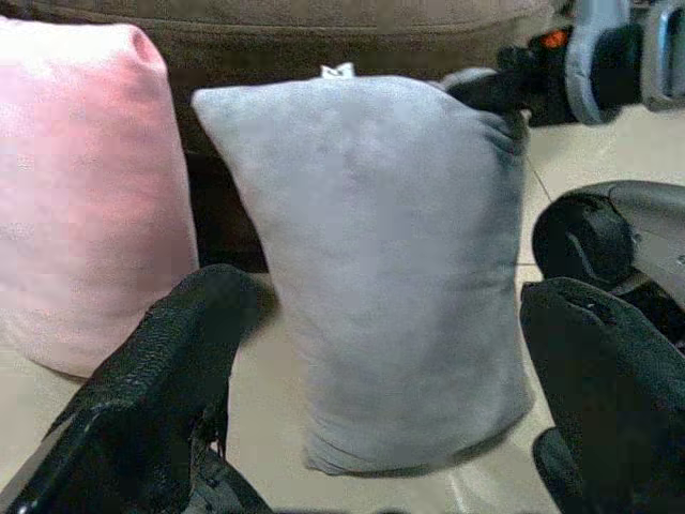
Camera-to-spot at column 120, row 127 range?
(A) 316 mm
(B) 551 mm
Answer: (A)
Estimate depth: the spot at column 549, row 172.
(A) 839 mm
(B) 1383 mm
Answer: (A)
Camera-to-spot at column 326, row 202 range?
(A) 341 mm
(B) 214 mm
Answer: (A)
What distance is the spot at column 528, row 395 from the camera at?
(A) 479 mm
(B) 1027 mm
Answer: (A)
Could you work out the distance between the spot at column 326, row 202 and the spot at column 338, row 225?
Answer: 20 mm
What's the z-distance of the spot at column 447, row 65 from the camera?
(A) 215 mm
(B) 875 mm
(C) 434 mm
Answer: (C)
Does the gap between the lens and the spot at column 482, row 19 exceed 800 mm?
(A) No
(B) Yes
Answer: (A)
